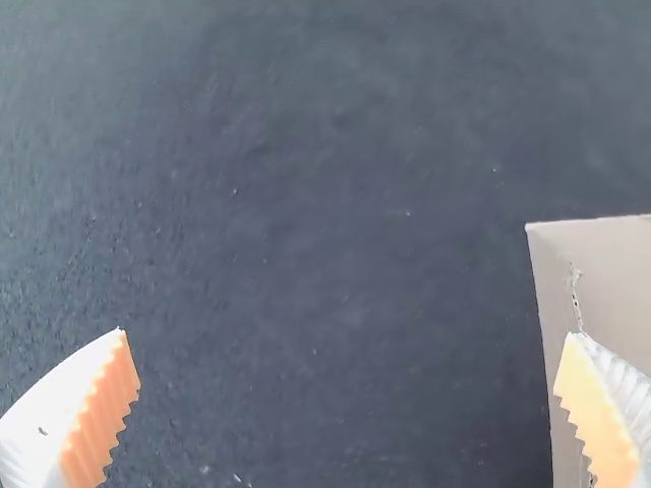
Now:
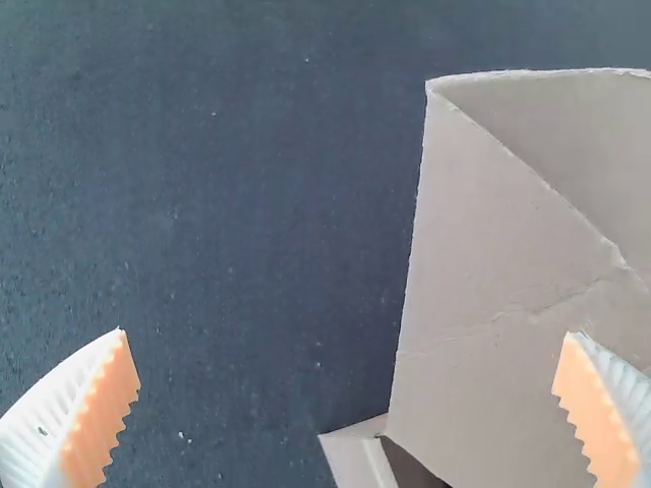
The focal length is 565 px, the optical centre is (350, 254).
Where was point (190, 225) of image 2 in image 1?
[379, 323]
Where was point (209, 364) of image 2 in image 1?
[382, 453]
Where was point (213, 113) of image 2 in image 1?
[404, 215]
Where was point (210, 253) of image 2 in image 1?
[395, 352]
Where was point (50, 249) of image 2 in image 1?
[232, 325]
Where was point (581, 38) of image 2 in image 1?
out of view
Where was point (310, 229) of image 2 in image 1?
[487, 339]
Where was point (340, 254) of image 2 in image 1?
[510, 365]
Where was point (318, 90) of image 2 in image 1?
[501, 206]
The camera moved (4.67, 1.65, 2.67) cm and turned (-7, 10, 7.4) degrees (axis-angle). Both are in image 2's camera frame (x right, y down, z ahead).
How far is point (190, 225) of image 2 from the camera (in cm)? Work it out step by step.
In image 1: (379, 323)
Lens distortion: too large to triangulate
Depth ≈ 27.8 cm
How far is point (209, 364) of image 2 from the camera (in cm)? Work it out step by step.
In image 1: (382, 453)
Lens distortion: too large to triangulate
Depth ≈ 25.8 cm
